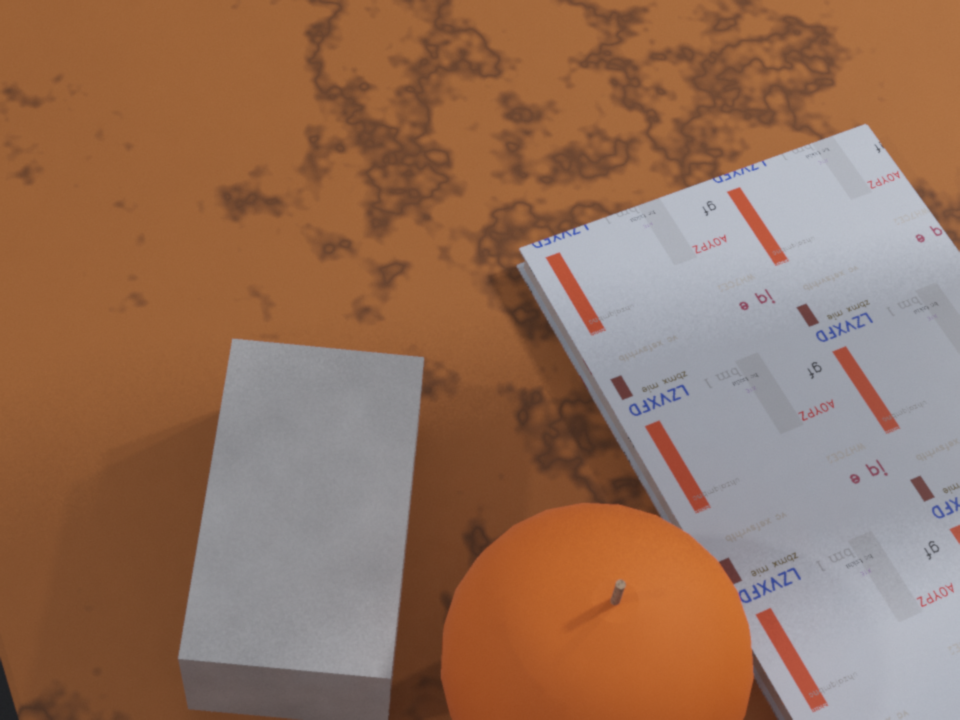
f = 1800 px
Prompt: So which is further, the block at (303,534) or the spot at pixel (525,189)?
Response: the spot at pixel (525,189)

Prompt: Kindly provide the distance between the spot at pixel (525,189) and the block at (303,534). In millimeters, please. Roughly is fine.
Response: 169 millimetres

Prompt: Say which is more distant from the camera: the spot at pixel (399,544) or the spot at pixel (828,246).
Response: the spot at pixel (828,246)

Prompt: how far away is the spot at pixel (772,575) from the camera in this shot
In millimeters, please. Roughly is fine.
Response: 531 millimetres

Prompt: I'd like the distance from the camera to the spot at pixel (857,443). In millimeters, please. Roughly is fine.
Response: 556 millimetres

